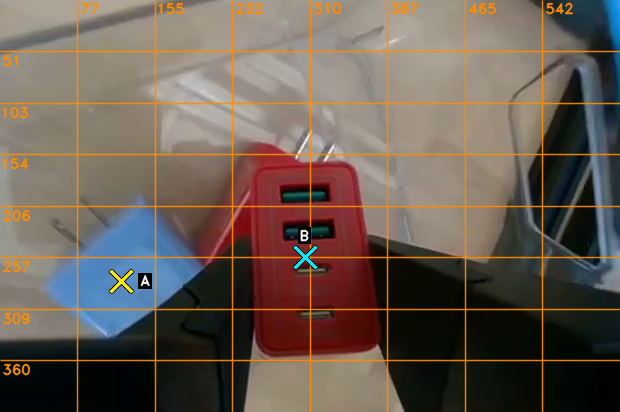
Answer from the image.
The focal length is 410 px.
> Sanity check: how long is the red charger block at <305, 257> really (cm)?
4.4 centimetres
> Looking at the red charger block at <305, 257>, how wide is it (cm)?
2.7 centimetres
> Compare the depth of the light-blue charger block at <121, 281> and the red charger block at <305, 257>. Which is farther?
the light-blue charger block
